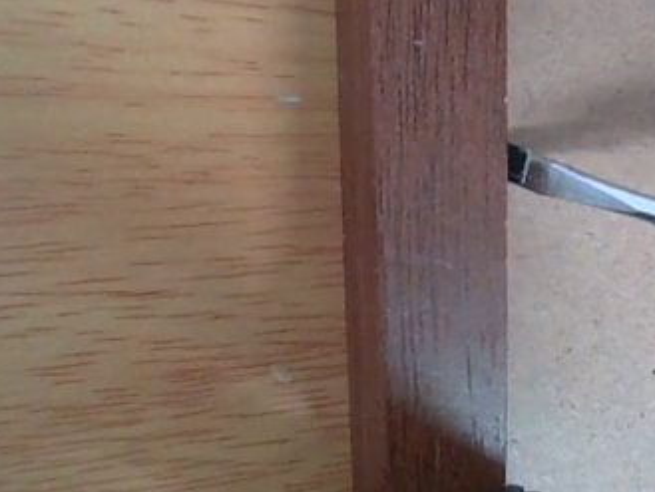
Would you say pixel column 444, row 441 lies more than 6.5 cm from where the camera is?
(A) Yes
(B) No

(A)

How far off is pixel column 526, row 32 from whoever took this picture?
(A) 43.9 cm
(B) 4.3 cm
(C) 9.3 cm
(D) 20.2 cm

(C)

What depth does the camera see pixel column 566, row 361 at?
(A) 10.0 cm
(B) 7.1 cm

(A)

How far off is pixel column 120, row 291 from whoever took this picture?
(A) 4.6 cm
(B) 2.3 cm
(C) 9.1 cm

(C)

